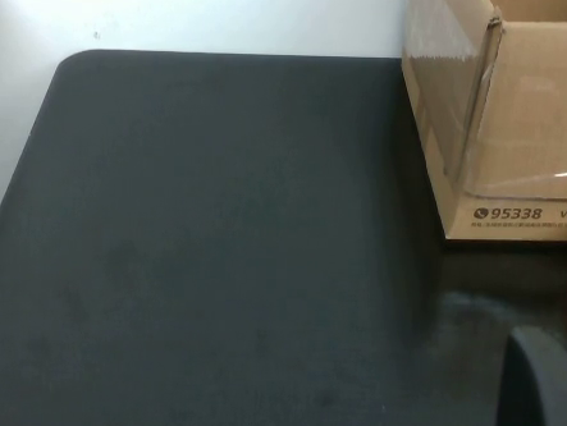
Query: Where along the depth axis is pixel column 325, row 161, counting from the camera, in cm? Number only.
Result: 54.0
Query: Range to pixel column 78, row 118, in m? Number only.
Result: 0.566
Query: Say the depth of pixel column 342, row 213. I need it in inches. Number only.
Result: 19.7
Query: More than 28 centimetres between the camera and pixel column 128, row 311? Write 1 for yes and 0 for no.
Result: 1
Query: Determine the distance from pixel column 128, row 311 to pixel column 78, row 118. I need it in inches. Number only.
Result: 7.8
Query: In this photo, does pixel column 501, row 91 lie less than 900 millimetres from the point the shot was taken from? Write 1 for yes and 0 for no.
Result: 1
